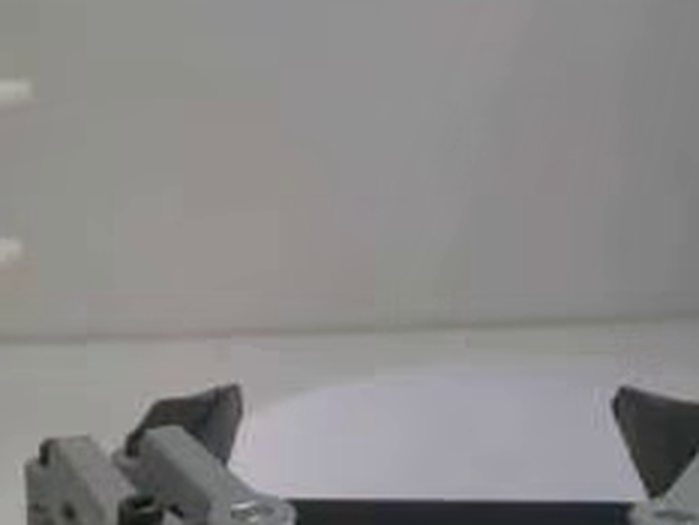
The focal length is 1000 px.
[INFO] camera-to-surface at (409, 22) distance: 0.637 meters
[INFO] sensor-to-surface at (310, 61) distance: 0.643 meters
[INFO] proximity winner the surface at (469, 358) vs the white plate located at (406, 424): the white plate located at (406, 424)
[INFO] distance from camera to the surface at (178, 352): 0.656 meters
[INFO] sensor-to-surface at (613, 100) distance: 0.653 meters
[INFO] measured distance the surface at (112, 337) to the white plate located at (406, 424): 0.268 meters
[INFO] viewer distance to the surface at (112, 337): 0.685 meters
